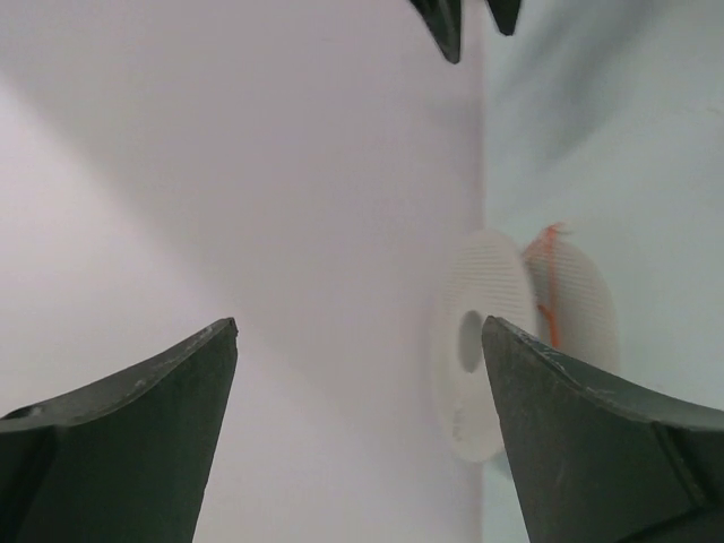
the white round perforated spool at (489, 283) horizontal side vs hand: right
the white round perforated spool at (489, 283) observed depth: 38 centimeters
